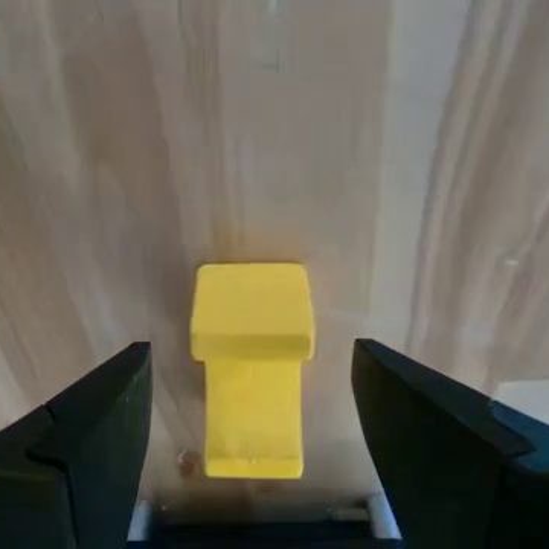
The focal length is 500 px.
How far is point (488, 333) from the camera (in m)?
0.153
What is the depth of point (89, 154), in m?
0.125
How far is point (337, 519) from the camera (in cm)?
21.9
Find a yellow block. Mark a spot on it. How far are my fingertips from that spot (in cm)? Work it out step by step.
Where the fingertips would meet: pixel (258, 359), depth ≈ 10.9 cm
Yellow block: pixel (253, 310), depth ≈ 13.1 cm
Ahead = object depth − fingertip depth = 13.1 − 10.9 = 2.2 cm
Right of the fingertips ≈ 0.1 cm
Down from the fingertips ≈ -0.9 cm
Distance = √(ahead² + right² + down²) = √(2.2² + 0.1² + (-0.9)²) = 2.4 cm
